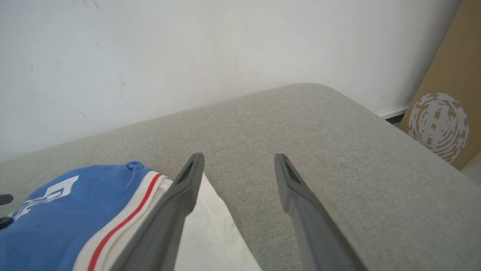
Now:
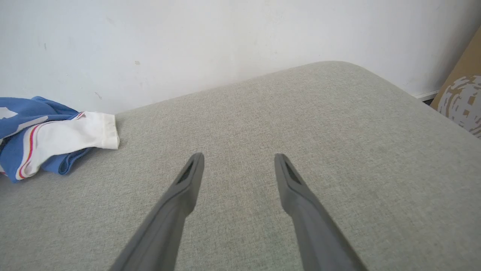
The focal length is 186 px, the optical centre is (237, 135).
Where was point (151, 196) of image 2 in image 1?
hidden
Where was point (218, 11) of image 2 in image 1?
[200, 38]
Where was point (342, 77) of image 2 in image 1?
[313, 98]
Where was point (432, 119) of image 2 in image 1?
[389, 136]
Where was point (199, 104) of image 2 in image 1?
[181, 124]
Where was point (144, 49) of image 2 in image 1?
[130, 71]
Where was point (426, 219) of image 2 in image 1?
[378, 227]
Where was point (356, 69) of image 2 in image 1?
[326, 90]
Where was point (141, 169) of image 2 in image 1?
hidden
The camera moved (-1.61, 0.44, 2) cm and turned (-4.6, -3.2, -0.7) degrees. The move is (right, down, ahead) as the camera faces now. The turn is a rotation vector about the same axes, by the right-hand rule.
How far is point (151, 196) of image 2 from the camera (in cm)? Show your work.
Match in image 1: hidden, so can't triangulate
Depth ≈ 18.5 cm
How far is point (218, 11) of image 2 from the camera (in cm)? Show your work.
Match in image 1: (200, 38)
Lens distortion: small
With the camera's turn undone = (200, 38) rotated by (4.6, 3.2, 0.7) degrees = (211, 19)
Disparity in y = 19 − 11 = 8 px, too small to triangulate
Depth ≈ 36.5 cm
